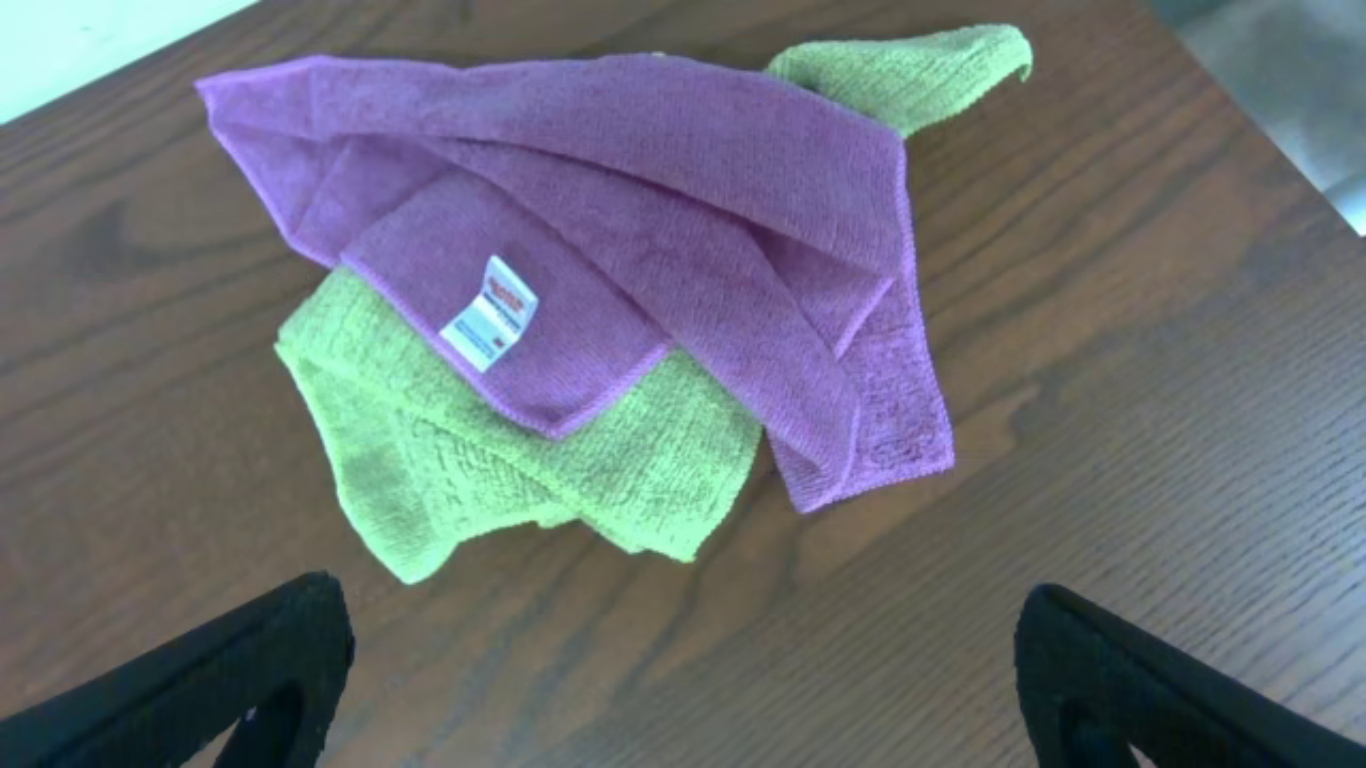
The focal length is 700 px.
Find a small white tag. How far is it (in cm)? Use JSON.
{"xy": [485, 329], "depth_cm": 22.7}
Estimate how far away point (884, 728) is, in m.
0.245
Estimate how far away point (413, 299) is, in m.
0.231
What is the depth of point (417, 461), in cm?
22.9
